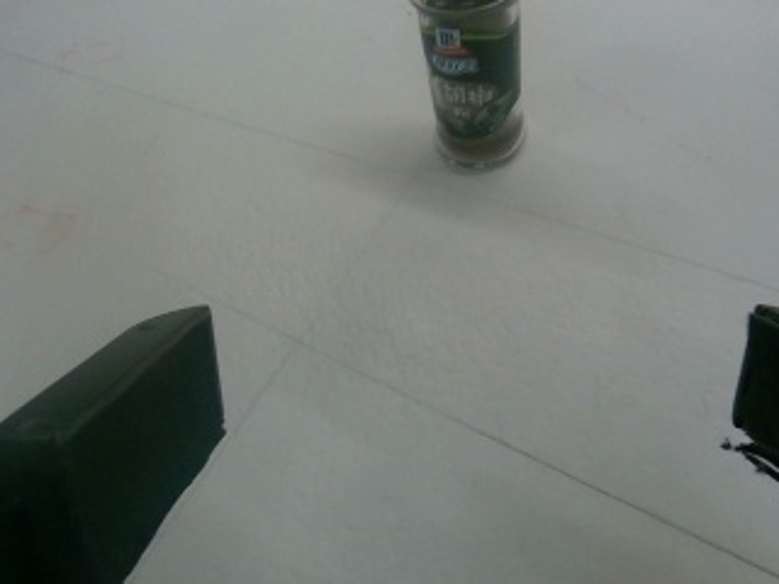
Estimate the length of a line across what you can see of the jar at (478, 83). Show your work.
Real size ≈ 3.6 cm
Edge pixels: (430, 85), (520, 82)
Apparent size = √((520 − 430)² + (85 − 82)²) = 90 px
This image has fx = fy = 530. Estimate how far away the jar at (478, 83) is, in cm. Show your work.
Distance = focal length × real size ÷ apparent size = 530 × 3.6 ÷ 90 = 21.2 cm
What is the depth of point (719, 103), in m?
0.240
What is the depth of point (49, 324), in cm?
23.2
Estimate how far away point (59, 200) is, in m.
0.275
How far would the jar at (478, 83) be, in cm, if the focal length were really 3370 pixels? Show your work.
Distance = focal length × real size ÷ apparent size = 3370 × 3.6 ÷ 90 = 134.8 cm
